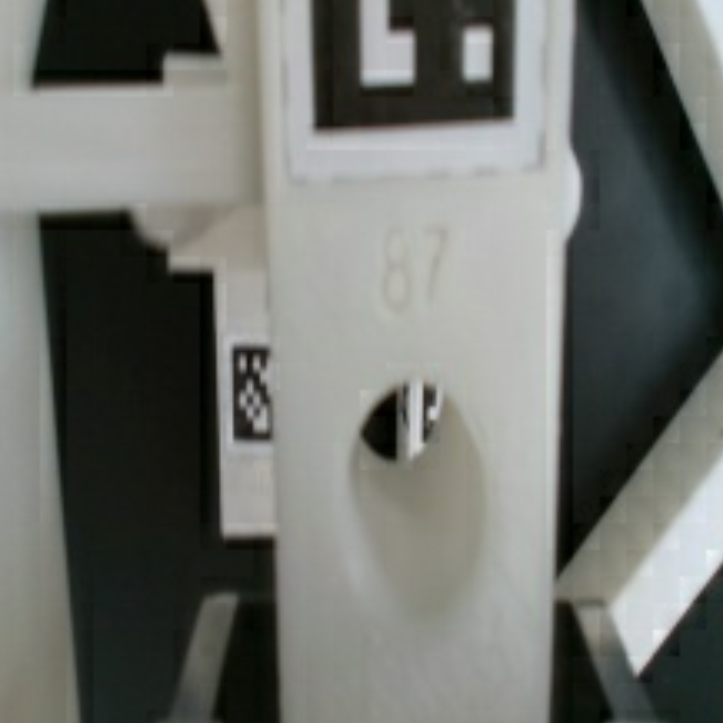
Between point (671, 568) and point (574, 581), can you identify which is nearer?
point (671, 568)

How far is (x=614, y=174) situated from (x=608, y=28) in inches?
1.24

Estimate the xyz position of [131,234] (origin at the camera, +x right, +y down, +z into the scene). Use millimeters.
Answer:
(-91, -28, 210)

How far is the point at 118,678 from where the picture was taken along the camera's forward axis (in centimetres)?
23.4

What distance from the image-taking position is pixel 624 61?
0.203 meters

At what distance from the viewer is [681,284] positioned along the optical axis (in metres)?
0.213

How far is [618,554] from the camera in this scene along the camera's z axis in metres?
0.208

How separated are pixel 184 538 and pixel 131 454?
2.9cm

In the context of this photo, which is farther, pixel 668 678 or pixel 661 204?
pixel 668 678

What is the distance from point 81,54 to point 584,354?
0.209 metres

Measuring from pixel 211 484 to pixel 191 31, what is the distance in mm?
102

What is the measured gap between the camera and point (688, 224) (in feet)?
0.689

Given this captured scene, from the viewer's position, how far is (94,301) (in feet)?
0.699

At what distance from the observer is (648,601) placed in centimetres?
19.8

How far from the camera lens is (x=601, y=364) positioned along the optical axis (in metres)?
0.217

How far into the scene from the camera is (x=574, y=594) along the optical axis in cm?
21.4

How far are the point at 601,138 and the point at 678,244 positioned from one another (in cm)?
4.1

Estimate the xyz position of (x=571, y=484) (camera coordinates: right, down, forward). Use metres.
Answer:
(0.089, 0.029, 0.223)

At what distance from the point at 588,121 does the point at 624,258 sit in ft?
0.114

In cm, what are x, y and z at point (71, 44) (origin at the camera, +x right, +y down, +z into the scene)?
(-11.0, -6.8, 20.1)
